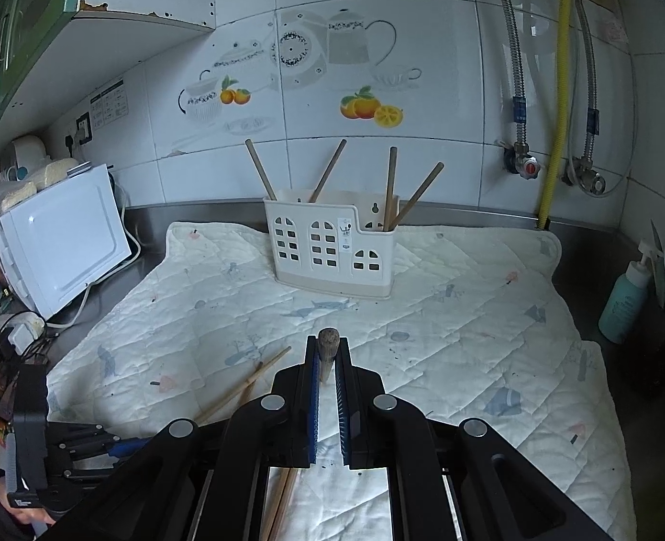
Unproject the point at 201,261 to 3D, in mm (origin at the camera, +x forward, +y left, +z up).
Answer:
(566, 269, 20)

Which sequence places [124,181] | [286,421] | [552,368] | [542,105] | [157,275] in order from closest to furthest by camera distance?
[286,421], [552,368], [542,105], [157,275], [124,181]

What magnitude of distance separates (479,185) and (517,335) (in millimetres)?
248

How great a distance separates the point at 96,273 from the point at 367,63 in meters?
0.693

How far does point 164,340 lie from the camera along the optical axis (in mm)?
364

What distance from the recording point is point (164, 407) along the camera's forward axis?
0.880 ft

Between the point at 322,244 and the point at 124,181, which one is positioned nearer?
the point at 322,244

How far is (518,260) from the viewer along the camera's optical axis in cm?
43.6

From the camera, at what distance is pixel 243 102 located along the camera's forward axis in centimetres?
45.2

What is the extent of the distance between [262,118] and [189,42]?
0.817 feet

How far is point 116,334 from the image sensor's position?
14.54 inches

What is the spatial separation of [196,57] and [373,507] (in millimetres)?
714

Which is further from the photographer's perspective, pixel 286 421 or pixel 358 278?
pixel 358 278

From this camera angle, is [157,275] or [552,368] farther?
[157,275]

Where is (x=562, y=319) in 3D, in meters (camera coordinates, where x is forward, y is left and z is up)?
(0.343, -0.351, -0.074)

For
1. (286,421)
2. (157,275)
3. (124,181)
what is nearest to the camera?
(286,421)

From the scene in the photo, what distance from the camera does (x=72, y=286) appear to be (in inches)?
17.67

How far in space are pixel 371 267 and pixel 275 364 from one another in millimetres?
187

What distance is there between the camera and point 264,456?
0.202 ft

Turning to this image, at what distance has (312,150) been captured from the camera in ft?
1.557

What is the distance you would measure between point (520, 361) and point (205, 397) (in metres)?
0.374

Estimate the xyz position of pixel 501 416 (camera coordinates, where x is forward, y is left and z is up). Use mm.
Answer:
(238, -174, -148)

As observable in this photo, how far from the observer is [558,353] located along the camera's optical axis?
29.0 centimetres
